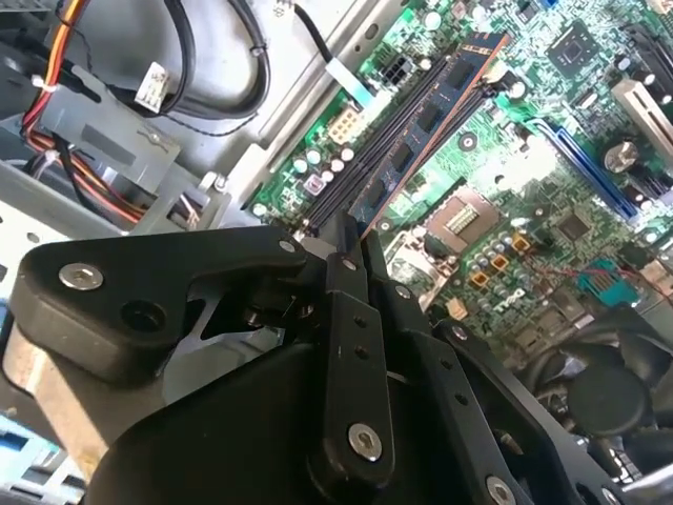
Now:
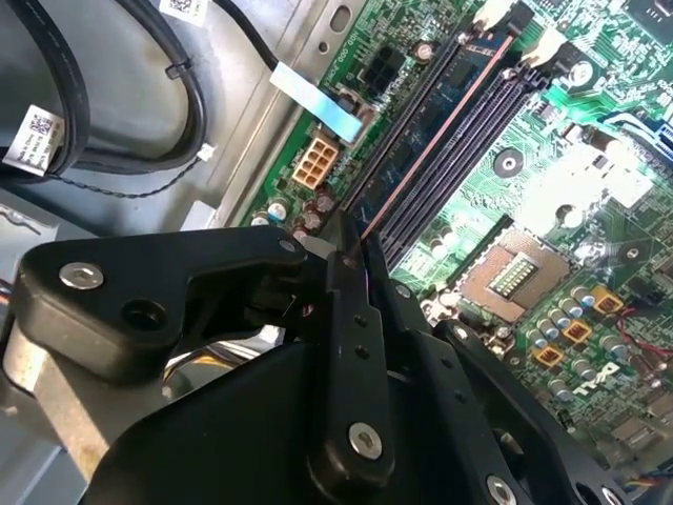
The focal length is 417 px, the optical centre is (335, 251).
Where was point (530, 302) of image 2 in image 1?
[471, 239]
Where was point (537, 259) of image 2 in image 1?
[479, 209]
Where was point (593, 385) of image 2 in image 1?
[507, 304]
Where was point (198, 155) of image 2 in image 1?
[257, 111]
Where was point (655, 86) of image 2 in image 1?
[560, 104]
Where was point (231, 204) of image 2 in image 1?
[274, 151]
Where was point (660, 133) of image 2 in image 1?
[559, 134]
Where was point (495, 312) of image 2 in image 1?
[448, 244]
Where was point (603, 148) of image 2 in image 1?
[525, 139]
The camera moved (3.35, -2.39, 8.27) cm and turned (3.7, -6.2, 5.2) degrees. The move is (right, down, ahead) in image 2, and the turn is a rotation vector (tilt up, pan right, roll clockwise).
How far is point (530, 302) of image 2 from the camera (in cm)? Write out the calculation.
In image 1: (471, 239)
Lens distortion: small
Corrected for the turn = (471, 239) rotated by (-3.7, 6.2, -5.2) degrees = (522, 251)
Disparity in y = 251 − 302 = -51 px
Pixels from centre = 251 − 251 = 0 px
Depth = (focal length × move down − pixels from centre × move ahead) ÷ disparity = (417 × (-2.39) − 0 × 8.27) ÷ (-51) = (-996.63 − 0) ÷ (-51) = -996.63 ÷ (-51) = 19.5 cm
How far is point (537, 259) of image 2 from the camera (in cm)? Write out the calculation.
In image 1: (479, 209)
Lens distortion: small
Corrected for the turn = (479, 209) rotated by (-3.7, 6.2, -5.2) degrees = (527, 219)
Disparity in y = 219 − 259 = -40 px
Pixels from centre = 219 − 251 = -32 px
Depth = (focal length × move down − pixels from centre × move ahead) ÷ disparity = (417 × (-2.39) − (-32) × 8.27) ÷ (-40) = (-996.63 − (-264.64)) ÷ (-40) = -731.99 ÷ (-40) = 18.3 cm
